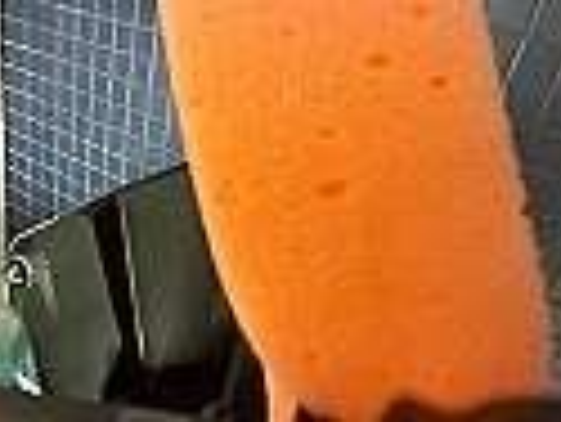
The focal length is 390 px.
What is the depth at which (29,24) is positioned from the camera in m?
0.856

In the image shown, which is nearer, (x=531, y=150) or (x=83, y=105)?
(x=531, y=150)

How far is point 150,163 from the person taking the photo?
0.789 m

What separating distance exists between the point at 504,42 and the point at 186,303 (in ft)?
1.662

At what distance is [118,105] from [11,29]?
1.185ft

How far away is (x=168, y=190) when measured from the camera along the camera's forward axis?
49.6cm

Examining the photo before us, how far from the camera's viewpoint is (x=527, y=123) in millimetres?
486

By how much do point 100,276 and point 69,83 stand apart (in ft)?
1.740

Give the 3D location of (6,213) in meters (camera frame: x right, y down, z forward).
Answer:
(-0.760, 0.006, 1.083)

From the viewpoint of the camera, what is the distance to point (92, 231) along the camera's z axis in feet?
1.703

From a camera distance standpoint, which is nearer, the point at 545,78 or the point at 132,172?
the point at 545,78

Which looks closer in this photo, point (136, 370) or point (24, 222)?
point (136, 370)

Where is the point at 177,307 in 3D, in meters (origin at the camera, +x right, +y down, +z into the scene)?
(-0.132, 0.123, 0.499)

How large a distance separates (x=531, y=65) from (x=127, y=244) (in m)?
0.564

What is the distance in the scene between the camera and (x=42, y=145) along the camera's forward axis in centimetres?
93.8

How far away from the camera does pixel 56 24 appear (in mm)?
817

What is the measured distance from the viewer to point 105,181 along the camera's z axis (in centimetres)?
86.4

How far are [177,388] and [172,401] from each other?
0.068ft

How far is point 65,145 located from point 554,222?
95.0 cm

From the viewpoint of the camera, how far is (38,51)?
86.3 centimetres

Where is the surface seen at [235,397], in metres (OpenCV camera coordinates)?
(-0.045, 0.189, 0.395)
